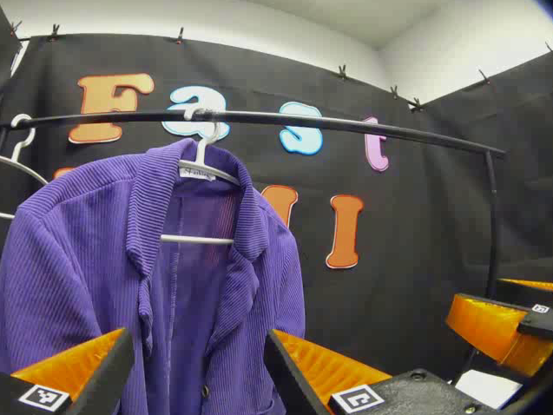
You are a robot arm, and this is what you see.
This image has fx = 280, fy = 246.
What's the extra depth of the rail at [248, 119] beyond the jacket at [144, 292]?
My estimate is 4.8 inches.
